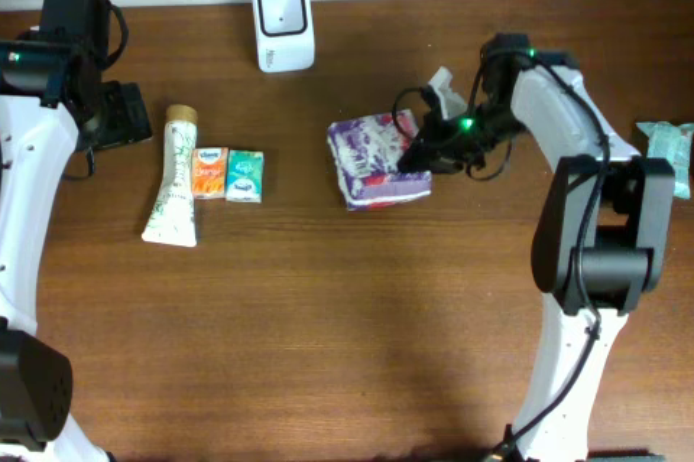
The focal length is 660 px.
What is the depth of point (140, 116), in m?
0.73
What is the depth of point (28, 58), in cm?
51.3
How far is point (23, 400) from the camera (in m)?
0.44
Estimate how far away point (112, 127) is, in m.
0.70
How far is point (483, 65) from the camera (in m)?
0.84
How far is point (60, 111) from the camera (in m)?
0.50
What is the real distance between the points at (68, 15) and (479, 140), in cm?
50.8
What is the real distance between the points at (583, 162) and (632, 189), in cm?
6.6
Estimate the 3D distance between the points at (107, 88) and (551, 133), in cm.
45.2
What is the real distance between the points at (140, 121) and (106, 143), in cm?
5.0
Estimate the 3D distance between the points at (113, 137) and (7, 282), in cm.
28.1
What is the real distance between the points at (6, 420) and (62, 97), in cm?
23.9
